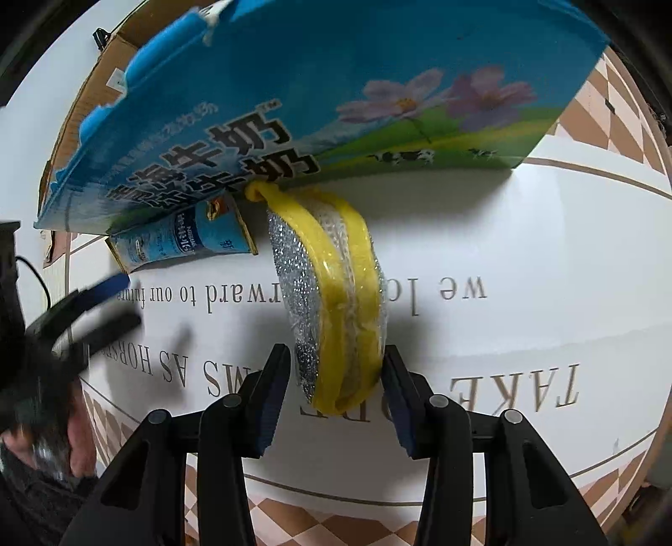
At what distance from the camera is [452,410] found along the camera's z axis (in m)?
0.068

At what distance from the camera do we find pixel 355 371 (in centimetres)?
9.6

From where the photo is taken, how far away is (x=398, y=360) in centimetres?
9.5

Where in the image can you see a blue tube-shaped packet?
(184, 241)

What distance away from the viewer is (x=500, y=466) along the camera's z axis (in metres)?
0.053

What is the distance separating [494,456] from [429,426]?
0.090ft

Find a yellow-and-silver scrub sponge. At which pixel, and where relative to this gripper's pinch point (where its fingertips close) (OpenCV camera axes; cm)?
(336,311), offset (-0.1, -2.7, -4.0)

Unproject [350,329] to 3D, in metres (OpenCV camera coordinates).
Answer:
(0.006, 0.016, 0.092)

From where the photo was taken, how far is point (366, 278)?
9.1cm

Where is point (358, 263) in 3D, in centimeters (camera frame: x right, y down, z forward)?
(0.9, -0.7, 9.1)

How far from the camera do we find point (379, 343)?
0.096m

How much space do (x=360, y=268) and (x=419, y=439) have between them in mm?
60

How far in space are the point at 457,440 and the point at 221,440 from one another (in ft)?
0.219

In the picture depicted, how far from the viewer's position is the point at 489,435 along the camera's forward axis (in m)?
0.063

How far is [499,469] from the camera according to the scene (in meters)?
0.052

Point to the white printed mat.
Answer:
(524, 251)
